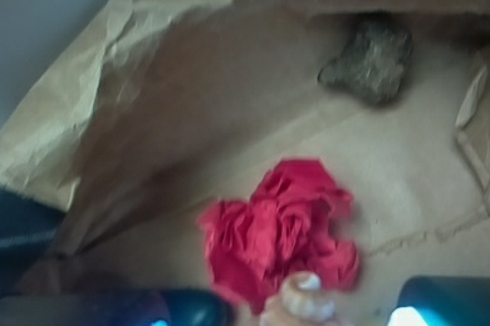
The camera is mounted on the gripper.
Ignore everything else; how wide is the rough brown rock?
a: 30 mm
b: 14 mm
a: 30 mm
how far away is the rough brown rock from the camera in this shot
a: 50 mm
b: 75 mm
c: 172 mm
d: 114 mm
c: 172 mm
